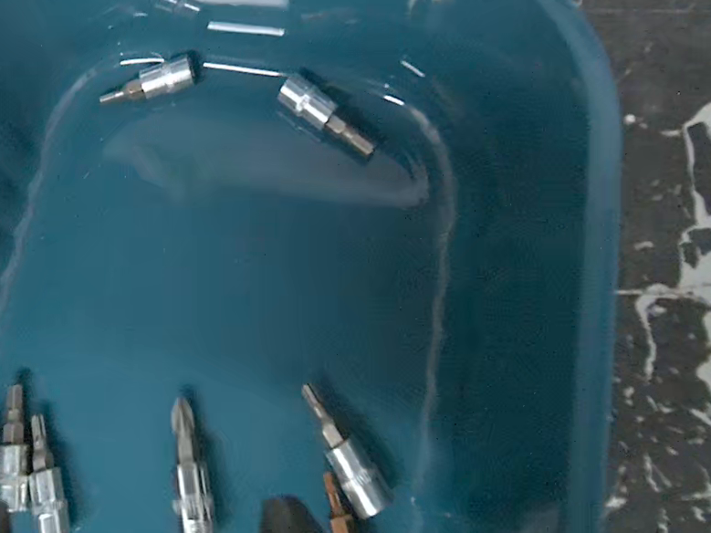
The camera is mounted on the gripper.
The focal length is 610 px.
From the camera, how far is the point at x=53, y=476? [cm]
Estimated at 17.5 cm.
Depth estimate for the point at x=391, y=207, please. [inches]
8.1 in, roughly.
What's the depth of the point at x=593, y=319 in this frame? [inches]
Close to 5.5 in.
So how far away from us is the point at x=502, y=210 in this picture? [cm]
The camera is 18.7 cm from the point at x=502, y=210.
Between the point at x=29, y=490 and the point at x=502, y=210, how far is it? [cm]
My estimate is 15.5 cm.
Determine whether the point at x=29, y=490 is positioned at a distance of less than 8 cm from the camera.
No
